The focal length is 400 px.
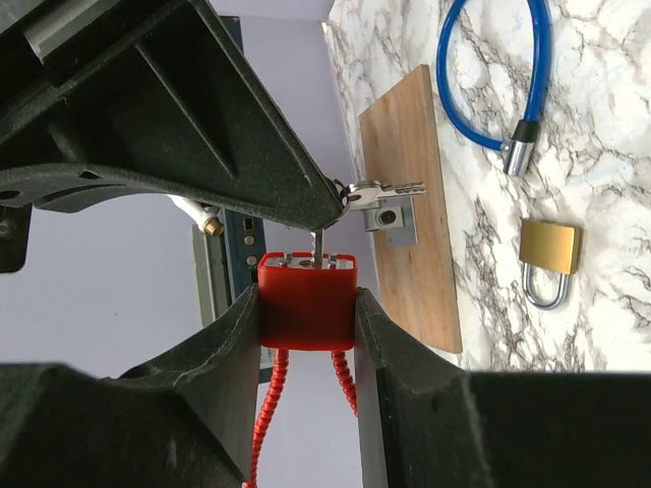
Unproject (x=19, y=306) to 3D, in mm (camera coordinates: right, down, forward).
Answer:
(-501, 94, 640)

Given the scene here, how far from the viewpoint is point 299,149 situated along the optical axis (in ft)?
0.42

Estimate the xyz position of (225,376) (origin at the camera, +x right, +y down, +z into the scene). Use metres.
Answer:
(-0.022, 0.027, 0.084)

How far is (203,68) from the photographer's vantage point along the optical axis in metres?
0.13

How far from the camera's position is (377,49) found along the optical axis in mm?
731

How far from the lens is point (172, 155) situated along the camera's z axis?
0.431 ft

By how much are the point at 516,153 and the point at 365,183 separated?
0.38 meters

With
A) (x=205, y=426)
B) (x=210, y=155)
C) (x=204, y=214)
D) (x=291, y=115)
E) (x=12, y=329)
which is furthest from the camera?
(x=291, y=115)

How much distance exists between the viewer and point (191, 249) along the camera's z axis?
1.778 feet

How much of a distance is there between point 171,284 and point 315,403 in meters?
0.34

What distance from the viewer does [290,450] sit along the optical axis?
28.06 inches

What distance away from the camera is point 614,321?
38.3 cm

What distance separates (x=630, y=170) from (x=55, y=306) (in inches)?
31.53

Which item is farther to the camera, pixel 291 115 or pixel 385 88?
pixel 291 115

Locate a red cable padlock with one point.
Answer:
(307, 301)

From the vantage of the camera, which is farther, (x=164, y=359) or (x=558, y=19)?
(x=558, y=19)

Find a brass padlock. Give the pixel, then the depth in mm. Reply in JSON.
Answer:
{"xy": [549, 259], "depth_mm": 426}

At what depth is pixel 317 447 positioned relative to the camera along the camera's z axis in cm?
73.0

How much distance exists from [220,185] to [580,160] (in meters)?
0.40

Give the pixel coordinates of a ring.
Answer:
(344,195)
